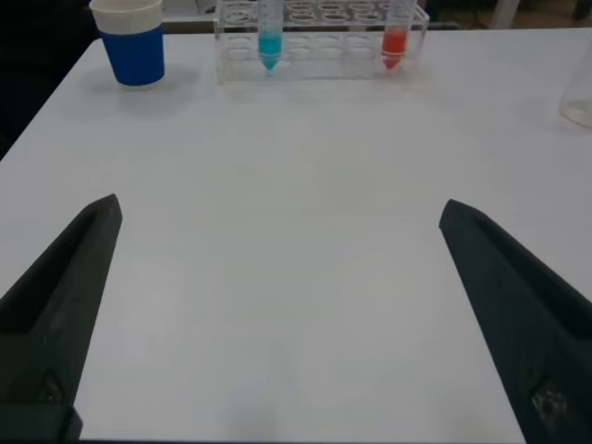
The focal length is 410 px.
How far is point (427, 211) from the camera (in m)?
0.328
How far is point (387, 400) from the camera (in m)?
0.222
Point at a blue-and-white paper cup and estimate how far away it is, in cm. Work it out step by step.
Position in the image: (129, 61)
Endpoints: (104, 44), (161, 41)
Size in pixels = √((161 - 104)² + (44 - 41)²) = 57 px
Real size ≈ 6.1 cm
Distance = focal length × real size / size in pixels = 410 × 6.1 / 57 = 43.9 cm
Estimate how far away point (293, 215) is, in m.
0.328
